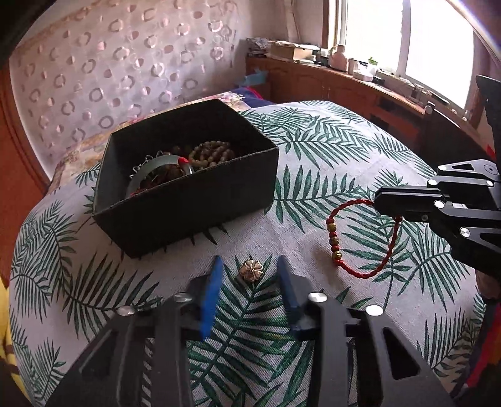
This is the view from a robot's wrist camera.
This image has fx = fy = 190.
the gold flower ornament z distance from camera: 12 cm
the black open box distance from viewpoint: 11 cm
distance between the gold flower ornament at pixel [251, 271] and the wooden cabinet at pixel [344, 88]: 141 cm
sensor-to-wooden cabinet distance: 99 cm
